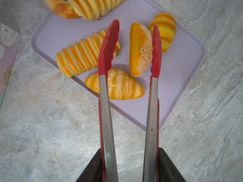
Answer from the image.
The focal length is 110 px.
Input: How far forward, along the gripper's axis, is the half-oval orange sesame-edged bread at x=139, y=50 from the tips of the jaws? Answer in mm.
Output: 179mm
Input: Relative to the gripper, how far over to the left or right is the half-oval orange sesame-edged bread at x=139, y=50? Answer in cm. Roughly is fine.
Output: Right: 2cm
